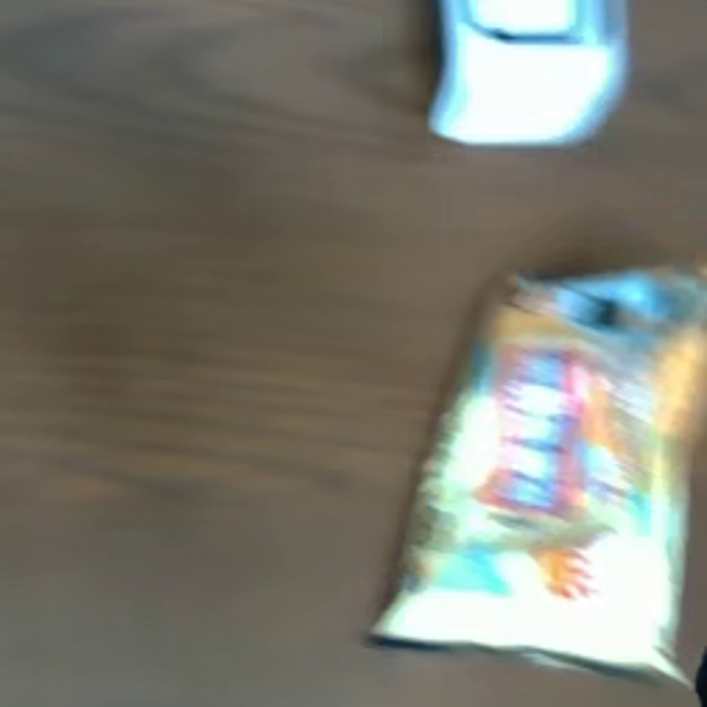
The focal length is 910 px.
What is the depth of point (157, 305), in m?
0.472
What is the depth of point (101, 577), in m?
0.424
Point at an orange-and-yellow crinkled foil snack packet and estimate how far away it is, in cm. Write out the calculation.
Position in the image: (543, 571)
Edges: (528, 651), (606, 273)
Apparent span = √((606 - 528)² + (651 - 273)²) = 386 px
Real span ≈ 19.2 cm
Distance = focal length × real span / apparent span = 910 × 19.2 / 386 = 45.3 cm
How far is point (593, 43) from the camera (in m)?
0.489
